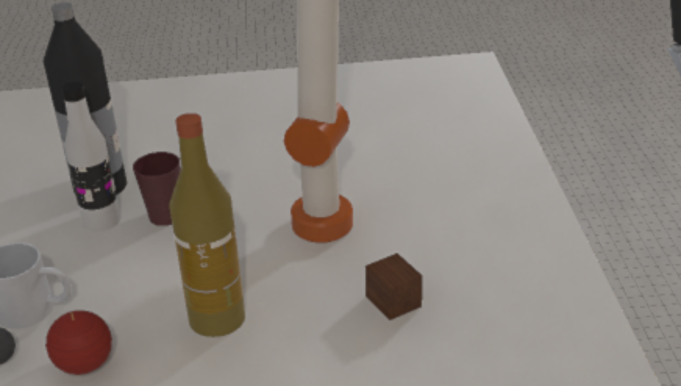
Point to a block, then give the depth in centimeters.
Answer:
(394, 286), 120.7 centimeters

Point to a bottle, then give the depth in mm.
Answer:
(89, 164), 1358 mm

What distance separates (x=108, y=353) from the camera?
1.156 metres

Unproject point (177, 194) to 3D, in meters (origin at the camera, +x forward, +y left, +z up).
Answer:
(1.119, 0.195, -0.002)

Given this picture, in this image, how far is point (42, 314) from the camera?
1.250 m

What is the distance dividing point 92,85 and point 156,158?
144 mm

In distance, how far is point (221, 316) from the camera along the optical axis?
1199mm

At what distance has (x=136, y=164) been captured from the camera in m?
1.403

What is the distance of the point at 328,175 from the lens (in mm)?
1337

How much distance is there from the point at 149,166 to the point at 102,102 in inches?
4.71

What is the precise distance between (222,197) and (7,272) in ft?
1.200

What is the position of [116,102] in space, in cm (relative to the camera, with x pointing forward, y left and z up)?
(177.1, 42.4, 17.2)

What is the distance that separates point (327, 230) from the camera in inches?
53.62

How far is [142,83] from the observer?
1831 millimetres

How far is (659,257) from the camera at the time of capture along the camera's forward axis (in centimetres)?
245.7

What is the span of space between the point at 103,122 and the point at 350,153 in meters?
0.409

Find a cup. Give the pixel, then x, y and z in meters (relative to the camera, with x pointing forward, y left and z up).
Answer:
[160,185], at (1.377, 0.265, 0.012)
